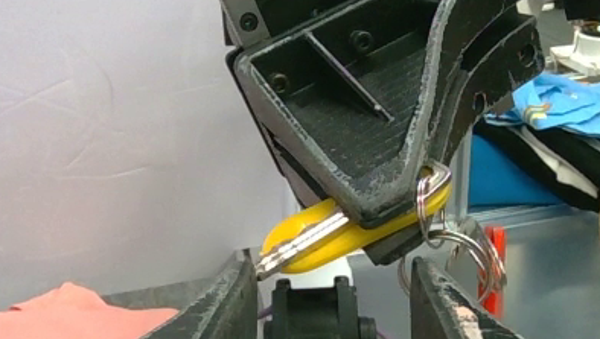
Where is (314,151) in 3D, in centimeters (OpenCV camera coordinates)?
(0.4, -0.5, 16.9)

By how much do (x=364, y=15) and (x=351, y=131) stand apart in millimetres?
51

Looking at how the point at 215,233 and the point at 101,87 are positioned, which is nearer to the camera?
the point at 101,87

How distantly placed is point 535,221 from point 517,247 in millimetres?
71

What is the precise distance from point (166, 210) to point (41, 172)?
0.479ft

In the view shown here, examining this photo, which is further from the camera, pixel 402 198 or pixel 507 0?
pixel 507 0

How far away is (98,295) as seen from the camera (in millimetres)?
755

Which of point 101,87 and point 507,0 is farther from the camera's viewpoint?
point 101,87

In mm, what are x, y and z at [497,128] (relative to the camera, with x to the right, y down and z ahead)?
(261, -54, 854)

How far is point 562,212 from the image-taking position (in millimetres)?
872

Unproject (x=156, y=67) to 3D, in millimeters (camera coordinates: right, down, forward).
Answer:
(-156, -111, 737)

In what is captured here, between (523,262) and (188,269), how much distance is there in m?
0.420

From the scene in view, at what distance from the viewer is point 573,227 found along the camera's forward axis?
84.6cm

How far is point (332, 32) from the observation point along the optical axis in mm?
205

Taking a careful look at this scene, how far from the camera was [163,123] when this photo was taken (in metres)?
0.765

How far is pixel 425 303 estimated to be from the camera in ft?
0.386

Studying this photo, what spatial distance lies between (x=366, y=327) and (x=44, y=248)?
457 mm

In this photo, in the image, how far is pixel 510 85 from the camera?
0.223 meters

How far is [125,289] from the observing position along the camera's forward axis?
842mm

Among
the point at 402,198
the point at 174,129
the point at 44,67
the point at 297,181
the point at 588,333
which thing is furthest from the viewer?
the point at 174,129

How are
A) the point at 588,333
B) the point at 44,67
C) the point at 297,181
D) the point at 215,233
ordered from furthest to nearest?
1. the point at 215,233
2. the point at 44,67
3. the point at 588,333
4. the point at 297,181

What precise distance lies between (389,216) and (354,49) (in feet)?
0.255

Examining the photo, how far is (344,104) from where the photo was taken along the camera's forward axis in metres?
0.189
